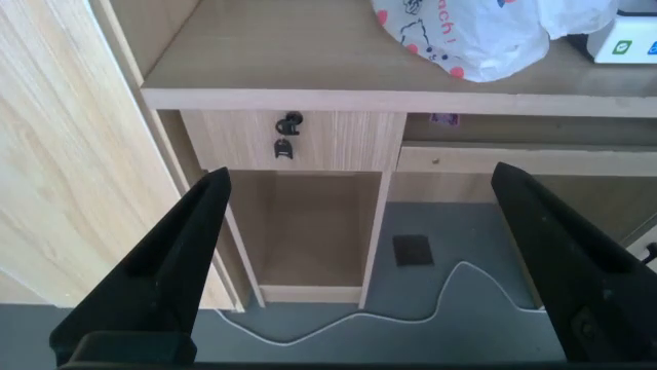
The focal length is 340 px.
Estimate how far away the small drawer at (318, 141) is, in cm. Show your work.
True size ≈ 26.7 cm
Endpoints: (191, 140), (400, 142)
Size in pixels = √((400 - 191)² + (142 - 140)²) = 209 px
Depth = focal length · true size / size in pixels = 340 · 26.7 / 209 = 43.4 cm
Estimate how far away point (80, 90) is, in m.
0.365
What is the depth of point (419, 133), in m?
0.450
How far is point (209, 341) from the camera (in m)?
0.787
